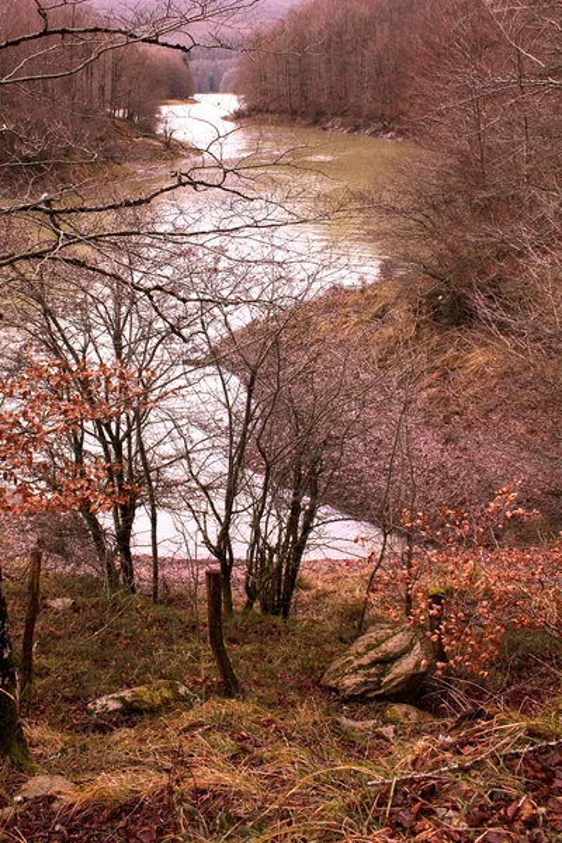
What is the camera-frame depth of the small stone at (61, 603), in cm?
860.9
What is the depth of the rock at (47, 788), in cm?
380.5
